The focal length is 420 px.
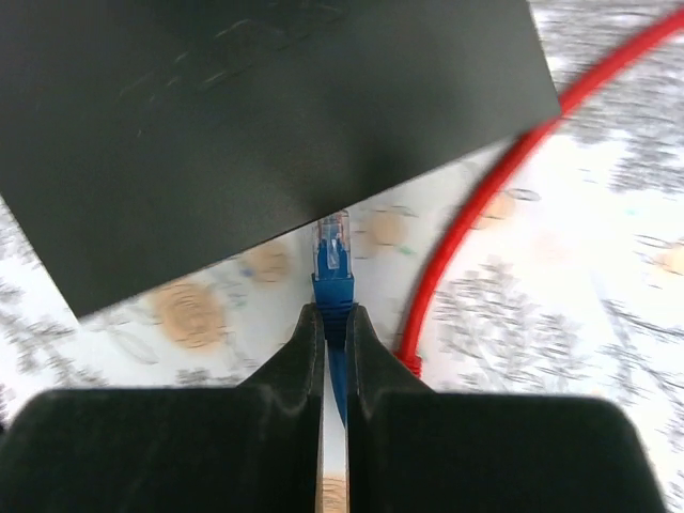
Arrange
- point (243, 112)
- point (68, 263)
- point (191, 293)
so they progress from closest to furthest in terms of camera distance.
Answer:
1. point (243, 112)
2. point (68, 263)
3. point (191, 293)

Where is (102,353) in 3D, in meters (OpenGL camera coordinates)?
(-0.100, -0.038, -0.173)

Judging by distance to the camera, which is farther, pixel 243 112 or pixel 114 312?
pixel 114 312

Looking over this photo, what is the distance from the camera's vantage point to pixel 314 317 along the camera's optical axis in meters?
0.128

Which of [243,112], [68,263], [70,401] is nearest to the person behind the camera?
[70,401]

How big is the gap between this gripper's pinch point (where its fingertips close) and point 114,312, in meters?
0.091

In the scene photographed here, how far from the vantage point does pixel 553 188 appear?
0.131 meters

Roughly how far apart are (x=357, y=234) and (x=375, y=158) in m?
0.035

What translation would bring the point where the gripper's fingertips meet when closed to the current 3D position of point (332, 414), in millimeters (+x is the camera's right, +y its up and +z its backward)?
(-2, -41, -16)

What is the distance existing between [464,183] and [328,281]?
0.176ft

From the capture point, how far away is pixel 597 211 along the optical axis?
0.131 m

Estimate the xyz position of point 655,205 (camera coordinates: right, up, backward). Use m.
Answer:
(0.097, 0.017, -0.128)

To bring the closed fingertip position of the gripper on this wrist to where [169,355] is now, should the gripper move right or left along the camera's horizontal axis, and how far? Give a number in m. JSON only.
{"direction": "left", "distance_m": 0.068}

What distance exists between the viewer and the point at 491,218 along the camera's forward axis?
0.136m

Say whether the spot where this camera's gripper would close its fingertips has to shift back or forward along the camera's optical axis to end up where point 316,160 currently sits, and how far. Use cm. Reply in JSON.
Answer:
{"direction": "back", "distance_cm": 3.5}

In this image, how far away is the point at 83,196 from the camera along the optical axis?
12.4cm

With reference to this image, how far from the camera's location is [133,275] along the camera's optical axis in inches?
5.16

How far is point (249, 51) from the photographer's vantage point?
0.348 feet

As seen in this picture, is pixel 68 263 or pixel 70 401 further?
pixel 68 263

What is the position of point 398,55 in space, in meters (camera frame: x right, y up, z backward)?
(0.014, 0.053, -0.108)

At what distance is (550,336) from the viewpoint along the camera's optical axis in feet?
0.475

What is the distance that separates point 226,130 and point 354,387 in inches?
2.94

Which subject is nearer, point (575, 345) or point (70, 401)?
point (70, 401)

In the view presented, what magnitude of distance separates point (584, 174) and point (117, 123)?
13.8 centimetres

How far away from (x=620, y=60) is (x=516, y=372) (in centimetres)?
10.4

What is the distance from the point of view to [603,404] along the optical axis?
0.111ft

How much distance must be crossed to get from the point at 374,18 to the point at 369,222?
0.199ft
